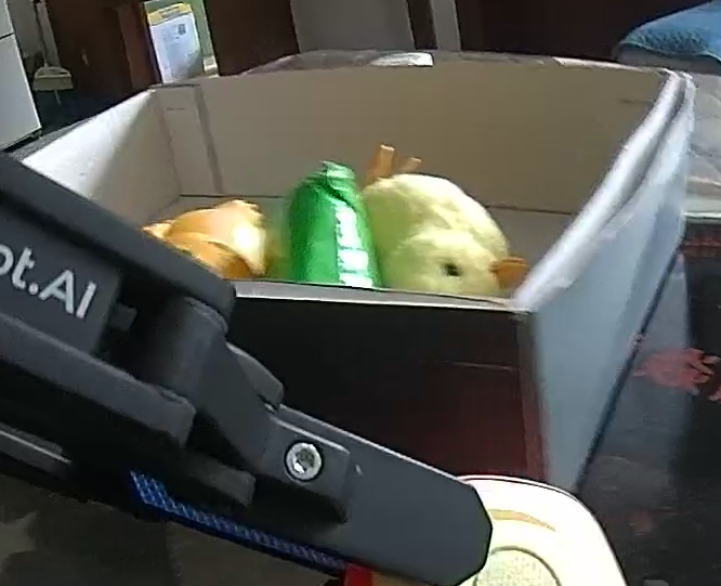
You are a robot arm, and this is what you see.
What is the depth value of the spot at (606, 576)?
0.123 m.

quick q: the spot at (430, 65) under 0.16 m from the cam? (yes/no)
No.

